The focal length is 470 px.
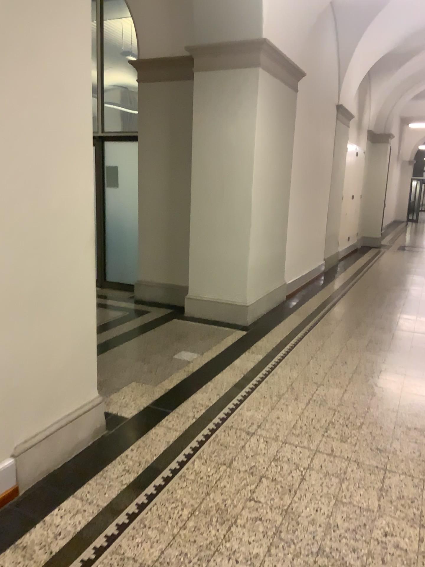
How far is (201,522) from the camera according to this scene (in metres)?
2.21

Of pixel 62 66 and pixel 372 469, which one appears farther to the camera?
pixel 372 469

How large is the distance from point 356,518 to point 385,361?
7.37ft

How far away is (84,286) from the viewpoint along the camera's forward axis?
2764mm

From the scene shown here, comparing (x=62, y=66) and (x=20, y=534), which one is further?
(x=62, y=66)

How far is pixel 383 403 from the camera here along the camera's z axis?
11.5 ft

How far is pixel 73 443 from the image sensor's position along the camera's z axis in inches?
108

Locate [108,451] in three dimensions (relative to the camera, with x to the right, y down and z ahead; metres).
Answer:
(-0.60, 1.02, 2.75)

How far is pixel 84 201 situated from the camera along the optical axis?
268 cm

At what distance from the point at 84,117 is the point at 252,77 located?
293 centimetres

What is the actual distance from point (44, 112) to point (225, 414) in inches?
85.7

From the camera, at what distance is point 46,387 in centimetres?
255

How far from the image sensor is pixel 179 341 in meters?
4.64

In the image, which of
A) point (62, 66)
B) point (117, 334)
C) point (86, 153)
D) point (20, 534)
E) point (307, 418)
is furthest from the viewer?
point (117, 334)

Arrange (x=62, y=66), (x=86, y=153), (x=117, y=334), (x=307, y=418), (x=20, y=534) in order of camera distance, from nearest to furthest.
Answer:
(x=20, y=534), (x=62, y=66), (x=86, y=153), (x=307, y=418), (x=117, y=334)

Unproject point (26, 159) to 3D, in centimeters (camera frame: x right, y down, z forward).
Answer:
(-88, -56, 224)

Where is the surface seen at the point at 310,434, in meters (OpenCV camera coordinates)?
(0.63, 1.00, 3.03)

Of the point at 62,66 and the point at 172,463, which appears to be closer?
the point at 62,66

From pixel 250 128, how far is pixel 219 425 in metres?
3.16

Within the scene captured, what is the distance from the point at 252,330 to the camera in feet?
16.2

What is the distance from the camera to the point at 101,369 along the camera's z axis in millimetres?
3906

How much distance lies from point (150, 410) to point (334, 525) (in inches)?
57.6

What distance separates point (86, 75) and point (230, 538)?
2.42 metres
